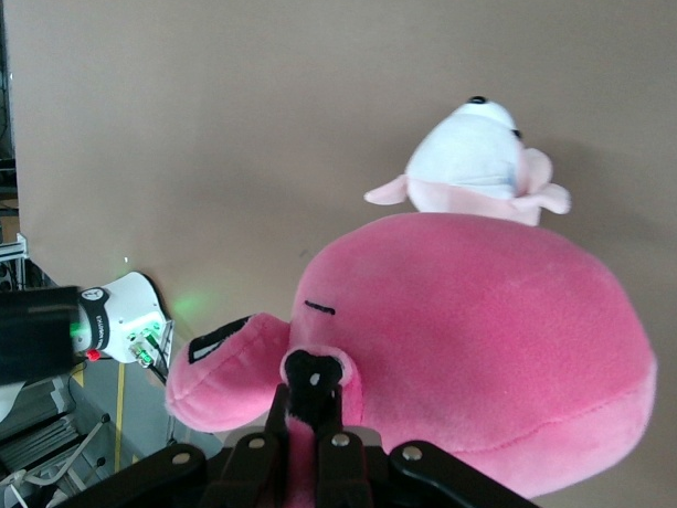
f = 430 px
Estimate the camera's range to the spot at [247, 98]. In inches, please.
Depth: 26.6 in.
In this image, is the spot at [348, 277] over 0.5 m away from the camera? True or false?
false
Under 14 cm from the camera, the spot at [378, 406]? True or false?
false
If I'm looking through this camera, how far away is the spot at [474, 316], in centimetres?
It's 18.8 cm away.
